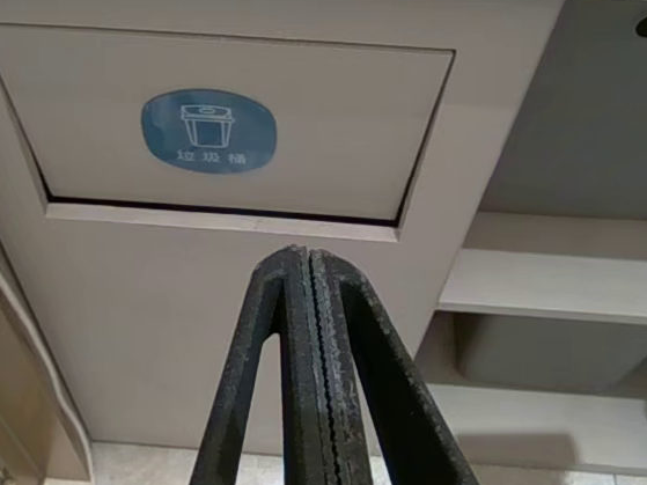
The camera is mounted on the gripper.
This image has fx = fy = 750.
How much is the distance from the spot at [49, 86] to the spot at [53, 147]? Give it in centimeters. Format: JSON
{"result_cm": 7.2}
Pick the farther one: the spot at [632, 28] or the spot at [642, 474]. Format: JSON
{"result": "spot at [642, 474]"}
From the camera's point of view, which is nearer: the spot at [174, 104] or the spot at [29, 376]? Format: JSON
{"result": "spot at [174, 104]"}
At what distance from the camera does the spot at [49, 86] appear? Give it in centimeters. Format: JSON
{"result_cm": 52.3}
Estimate how far from the lens the spot at [53, 147] is. Give it in centimeters. Format: JSON
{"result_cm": 58.3}
I'd like the distance from the camera to the spot at [377, 118]. Give it in centimeters. Format: JSON
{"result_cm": 55.3}
